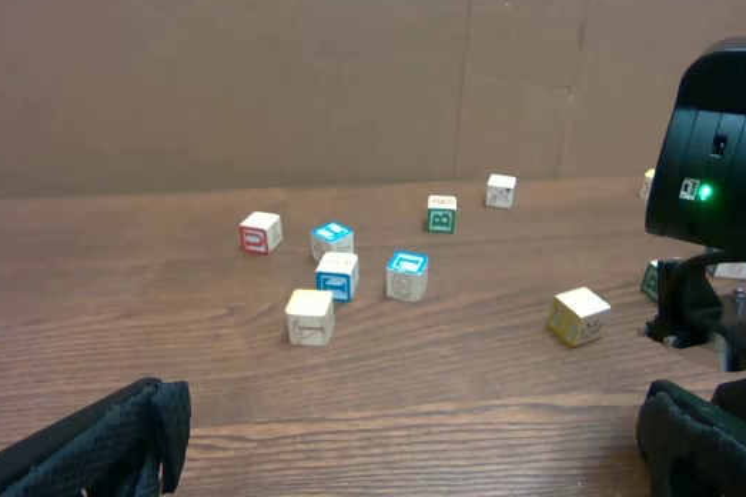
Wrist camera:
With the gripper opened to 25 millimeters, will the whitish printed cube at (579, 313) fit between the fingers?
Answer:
No.
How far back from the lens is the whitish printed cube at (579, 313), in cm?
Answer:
34.1 centimeters.
